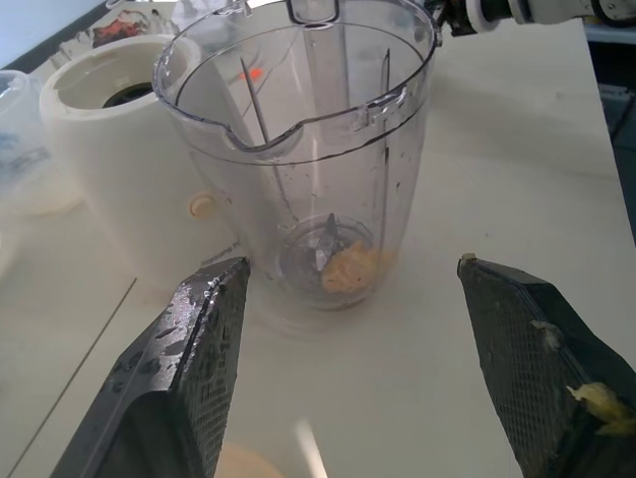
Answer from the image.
Along the viewing direction, how far away is the spot at (580,50)?
[a] 26.4 cm [b] 48.4 cm [c] 88.6 cm
b

What depth would a depth sensor at the camera report for the spot at (166,30)?
[a] 43.1 cm [b] 62.5 cm
b

The spot at (120,84) — depth?
[a] 84.2 cm [b] 47.7 cm [c] 27.0 cm [d] 15.3 cm
c

i need the depth for the spot at (331,41)
[a] 23.2 cm [b] 99.3 cm [c] 48.0 cm
a

Measure the straight-line distance from the spot at (166,30) to the spot at (580,50).
[a] 38.6 cm [b] 58.4 cm [c] 88.3 cm
b

